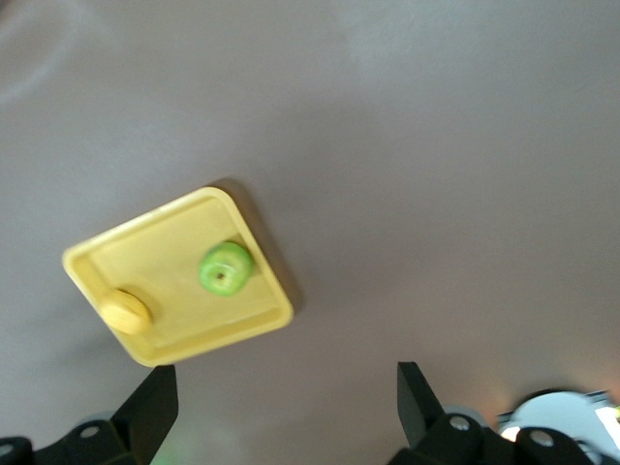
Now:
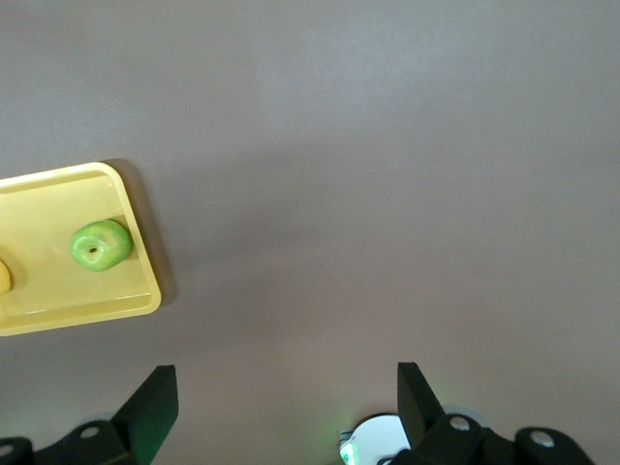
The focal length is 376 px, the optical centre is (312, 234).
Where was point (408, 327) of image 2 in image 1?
[566, 294]
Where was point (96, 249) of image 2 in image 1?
[223, 274]
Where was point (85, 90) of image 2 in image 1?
[178, 117]
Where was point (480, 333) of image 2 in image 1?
out of view
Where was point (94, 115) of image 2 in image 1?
[191, 141]
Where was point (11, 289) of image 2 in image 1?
[151, 323]
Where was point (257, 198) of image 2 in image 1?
[372, 186]
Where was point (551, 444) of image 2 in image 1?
on the gripper
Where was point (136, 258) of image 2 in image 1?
[259, 273]
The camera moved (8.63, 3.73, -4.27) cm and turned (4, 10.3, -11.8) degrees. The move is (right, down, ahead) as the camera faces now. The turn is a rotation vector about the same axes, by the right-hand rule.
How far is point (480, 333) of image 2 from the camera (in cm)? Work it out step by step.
Same point in image 1: out of view, so can't triangulate
Depth ≈ 68.0 cm
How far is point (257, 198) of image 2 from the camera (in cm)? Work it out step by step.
Same point in image 1: (372, 186)
Lens distortion: small
With the camera's turn undone = (372, 186) rotated by (-4, -10.3, 11.8) degrees = (310, 219)
Shift in x = 310 - 257 = 53 px
Pixels from centre = 310 - 312 = -2 px
Depth = (focal length × move right - pixels from centre × move ahead) / shift = (376 × 8.63 - (-2) × (-4.27)) / 53 = (3244.88 - 8.54) / 53 = 3236.34 / 53 = 61.1 cm
